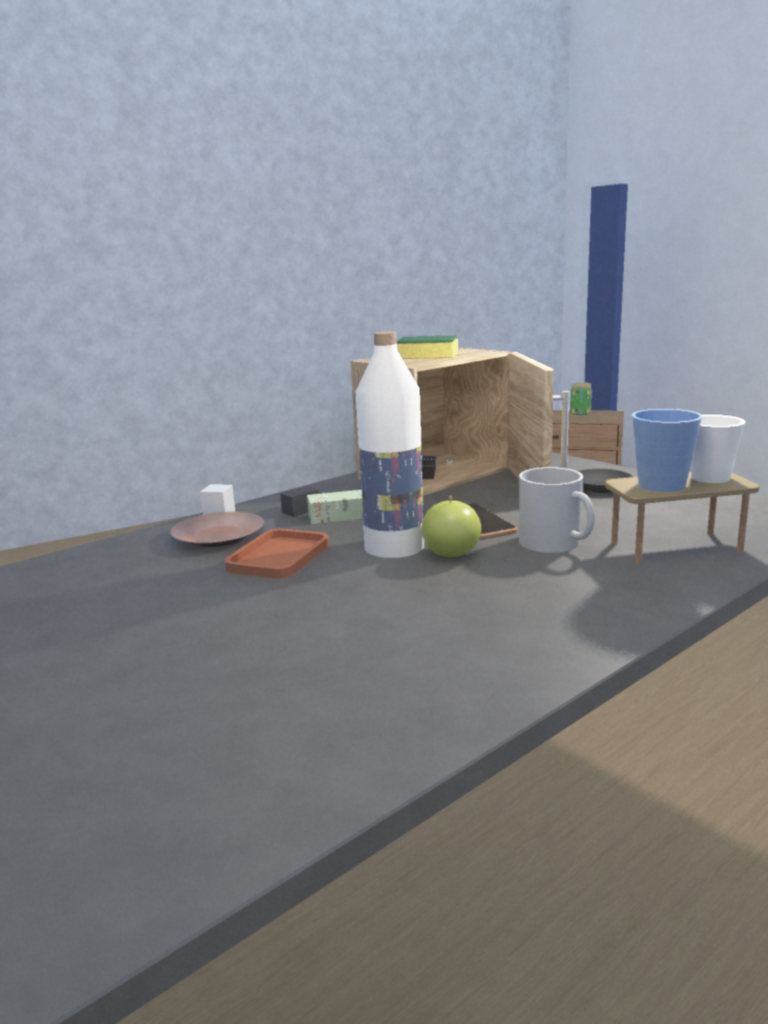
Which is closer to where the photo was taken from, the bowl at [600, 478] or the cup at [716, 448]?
the cup
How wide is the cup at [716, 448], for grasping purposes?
54 millimetres
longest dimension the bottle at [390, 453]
313 millimetres
